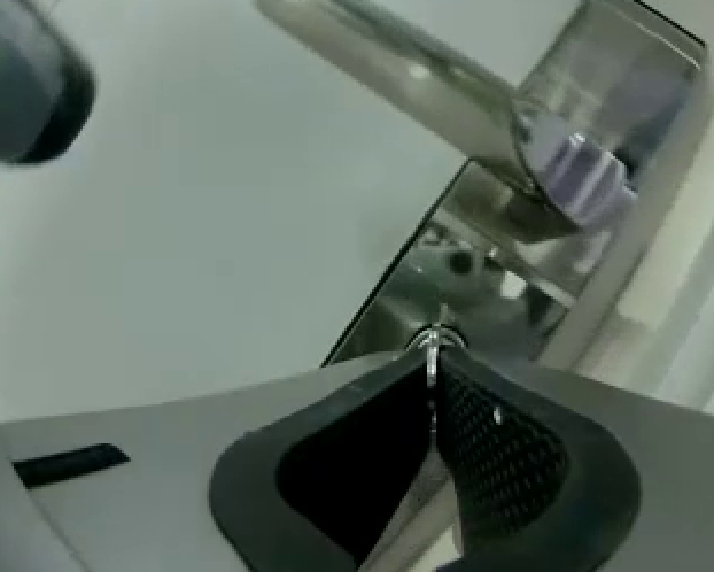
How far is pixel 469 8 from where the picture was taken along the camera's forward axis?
12.8cm

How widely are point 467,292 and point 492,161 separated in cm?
6.1

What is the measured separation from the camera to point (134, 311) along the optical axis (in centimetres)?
19.2

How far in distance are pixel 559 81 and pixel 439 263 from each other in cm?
9.6

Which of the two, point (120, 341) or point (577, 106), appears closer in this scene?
point (577, 106)

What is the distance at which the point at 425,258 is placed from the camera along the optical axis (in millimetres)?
132

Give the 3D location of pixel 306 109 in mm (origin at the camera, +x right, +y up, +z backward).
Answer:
(-27, 84, -156)

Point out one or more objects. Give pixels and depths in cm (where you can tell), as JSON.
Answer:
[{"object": "small metal key", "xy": [423, 343]}, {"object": "lock plate", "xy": [464, 256], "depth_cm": 12.6}]

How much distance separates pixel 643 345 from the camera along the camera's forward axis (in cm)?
9.3

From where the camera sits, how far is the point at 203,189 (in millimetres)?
175

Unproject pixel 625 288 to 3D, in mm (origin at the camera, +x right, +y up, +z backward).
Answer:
(105, -7, -115)

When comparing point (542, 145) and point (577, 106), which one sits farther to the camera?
point (577, 106)

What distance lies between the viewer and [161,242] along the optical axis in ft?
0.603

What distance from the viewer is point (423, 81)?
7.2 centimetres

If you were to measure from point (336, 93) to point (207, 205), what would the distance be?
8.7 cm

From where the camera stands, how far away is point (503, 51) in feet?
0.409

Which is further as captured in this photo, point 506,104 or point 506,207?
point 506,207

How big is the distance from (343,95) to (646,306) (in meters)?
0.158
